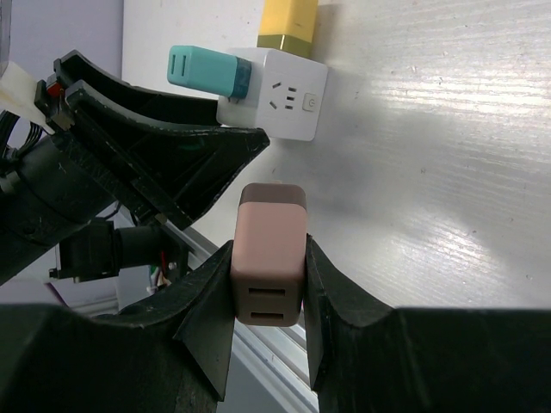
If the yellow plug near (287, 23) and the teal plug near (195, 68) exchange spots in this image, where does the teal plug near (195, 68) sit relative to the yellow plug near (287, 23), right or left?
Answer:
right
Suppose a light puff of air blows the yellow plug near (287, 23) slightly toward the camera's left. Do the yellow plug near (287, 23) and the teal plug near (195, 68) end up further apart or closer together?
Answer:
closer together
